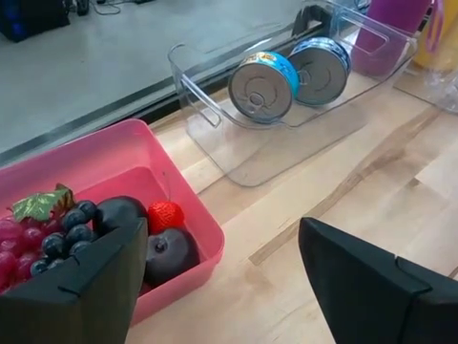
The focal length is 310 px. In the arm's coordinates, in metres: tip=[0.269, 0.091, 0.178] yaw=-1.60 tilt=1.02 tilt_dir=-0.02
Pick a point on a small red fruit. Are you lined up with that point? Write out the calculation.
Small red fruit: at (164, 215)
Where the gripper would land if lowered vertically: (216, 341)
Gap right in the picture: about -0.046 m
Gap up in the picture: about 0.099 m
Picture right, in the arm's axes = (cos(yaw), sin(yaw)) = (cos(-1.60), sin(-1.60)) = (-0.029, -1.000)
Picture up, in the arm's axes = (-sin(yaw), cos(yaw)) = (1.000, -0.029)
Move = gap right * picture right + gap up * picture up = -0.046 * (-0.029, -1.000) + 0.099 * (1.000, -0.029) = (0.100, 0.043) m
New position = tip + move = (0.269, 0.091) + (0.100, 0.043) = (0.369, 0.134) m
Length of the move = sqrt(0.100^2 + 0.043^2) = 0.109 m
Lined up (within 0.02 m)? 0.109 >= 0.02, so no
